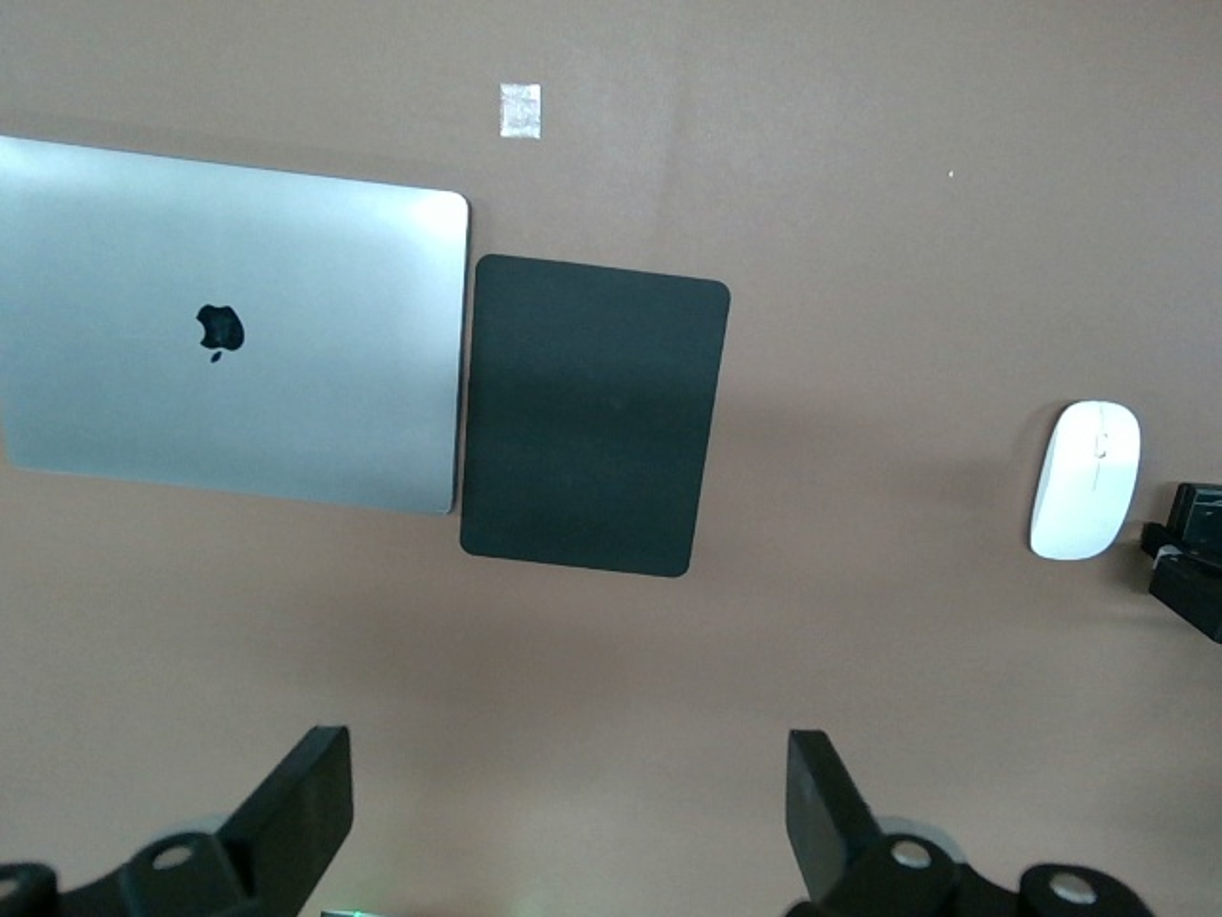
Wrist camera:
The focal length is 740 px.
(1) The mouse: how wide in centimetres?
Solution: 6
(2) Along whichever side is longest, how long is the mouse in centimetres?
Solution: 11
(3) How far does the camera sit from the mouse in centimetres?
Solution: 48
